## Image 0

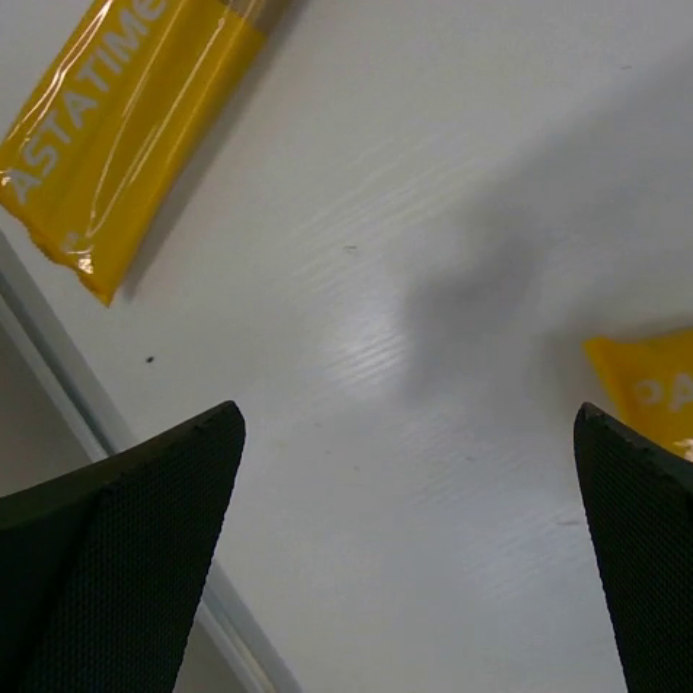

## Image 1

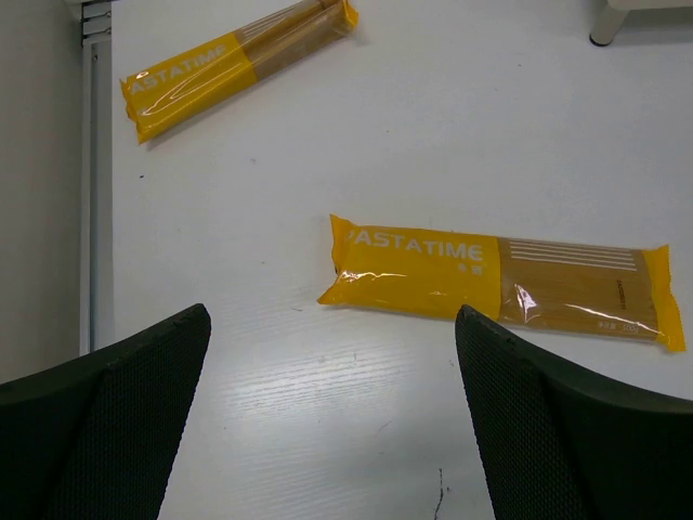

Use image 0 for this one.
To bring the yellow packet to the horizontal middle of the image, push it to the right.
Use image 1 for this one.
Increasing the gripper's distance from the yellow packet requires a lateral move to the left.
